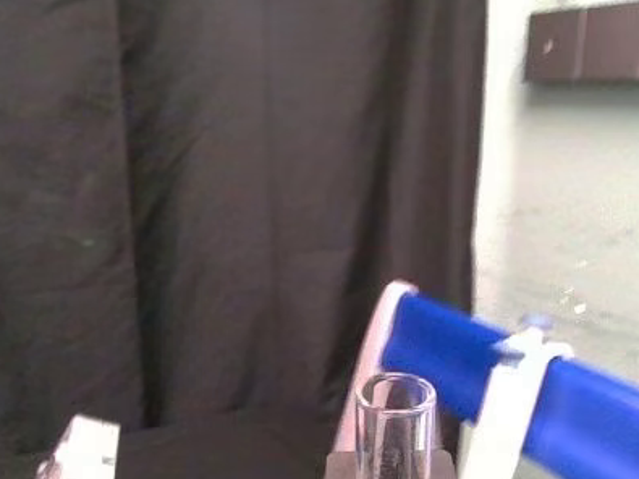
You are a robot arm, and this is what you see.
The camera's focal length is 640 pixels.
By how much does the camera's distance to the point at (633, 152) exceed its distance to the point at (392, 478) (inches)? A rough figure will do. About 24 in further away.
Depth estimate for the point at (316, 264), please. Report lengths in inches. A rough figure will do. I'd estimate 35 in.
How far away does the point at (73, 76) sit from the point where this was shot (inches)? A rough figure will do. The camera is 27 in from the point at (73, 76).
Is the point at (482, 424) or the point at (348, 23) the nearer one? The point at (482, 424) is in front.
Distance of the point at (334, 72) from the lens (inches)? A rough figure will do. Somewhere near 33 in.
